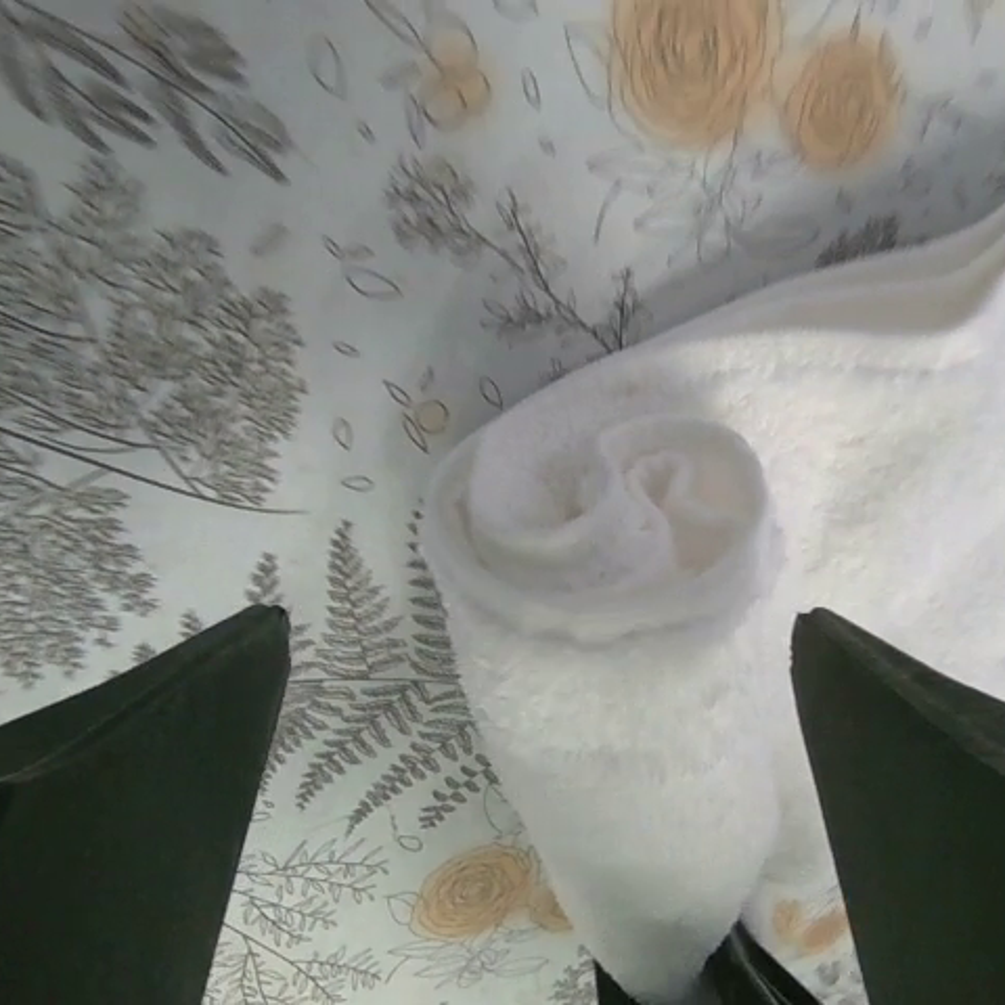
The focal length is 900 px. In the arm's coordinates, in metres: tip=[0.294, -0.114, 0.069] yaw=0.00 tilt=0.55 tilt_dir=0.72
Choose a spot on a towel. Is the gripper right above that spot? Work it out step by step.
Towel: pixel (953, 444)
Going straight down, the gripper lands at: (472, 536)
Gap right in the picture ≈ 0.131 m
Gap up in the picture ≈ -0.009 m (measured parallel to the ground, though from here the point appears above the landing spot)
Picture right, in the arm's axes = (cos(yaw), sin(yaw)) = (cos(0.00), sin(0.00)) = (1.000, 0.000)
Picture up, in the arm's axes = (-sin(yaw), cos(yaw)) = (0.000, 1.000)
Move = gap right × picture right + gap up × picture up = 0.131 × (1.000, 0.000) + (-0.009) × (0.000, 1.000) = (0.131, -0.009) m
Target = tip + move = (0.294, -0.114) + (0.131, -0.009) = (0.425, -0.123) m
Length of the move = √(0.131² + (-0.009)²) = 0.131 m
Lined up (within 0.02 m)? 0.131 ≥ 0.02, so no
